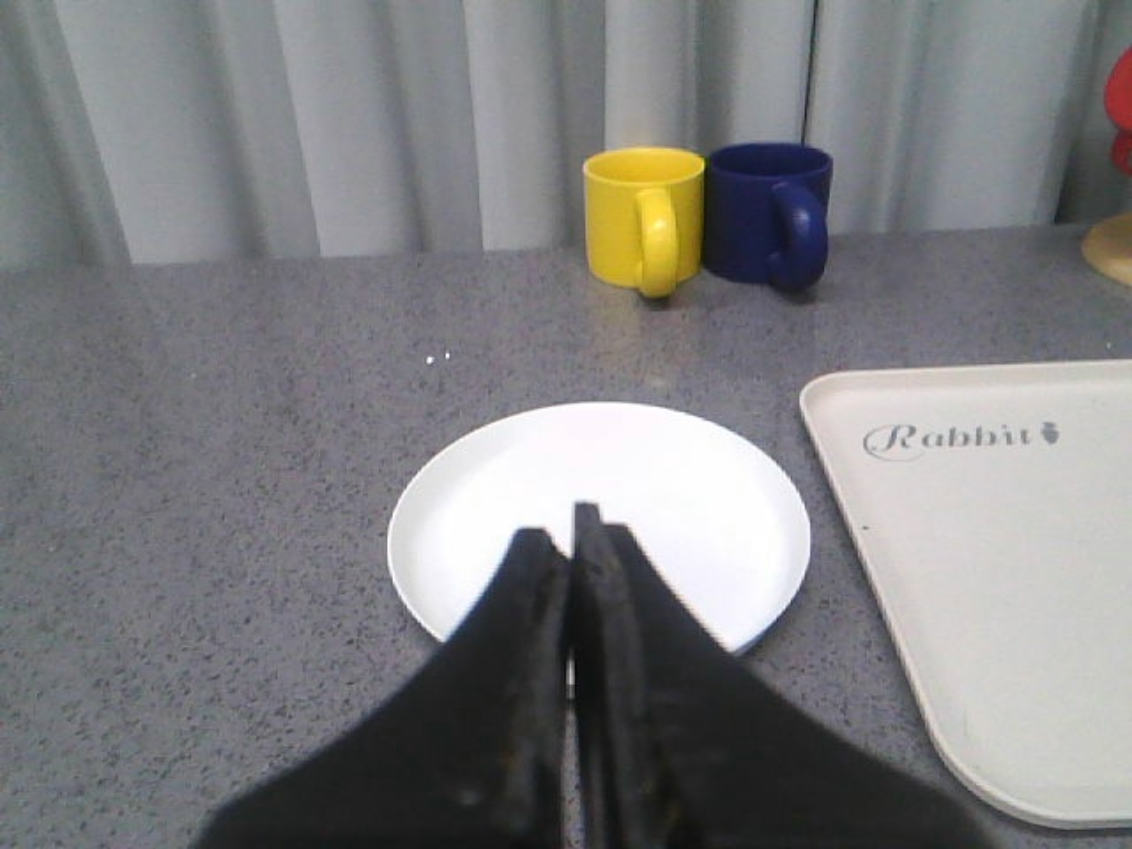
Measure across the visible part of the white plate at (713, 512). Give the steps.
Actual span ≈ 18.7 cm
Edges: (394, 514), (809, 532)
Span in the image = √((809 − 394)² + (532 − 514)²) = 415 px
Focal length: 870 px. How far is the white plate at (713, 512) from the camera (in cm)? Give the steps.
Depth = focal length × actual span ÷ span in the image = 870 × 18.7 ÷ 415 = 39.2 cm
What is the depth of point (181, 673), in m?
0.353
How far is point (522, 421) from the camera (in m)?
0.466
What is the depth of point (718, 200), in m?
0.616
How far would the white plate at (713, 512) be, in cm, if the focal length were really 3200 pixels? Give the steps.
Depth = focal length × actual span ÷ span in the image = 3200 × 18.7 ÷ 415 = 144.2 cm
